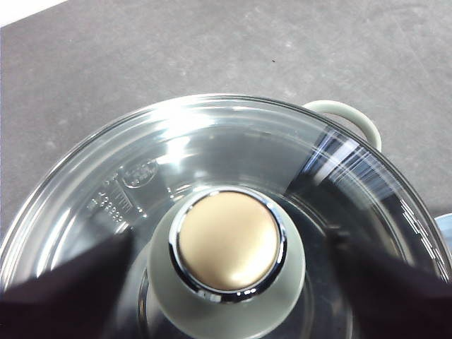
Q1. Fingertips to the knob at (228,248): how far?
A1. That's about 0.4 inches.

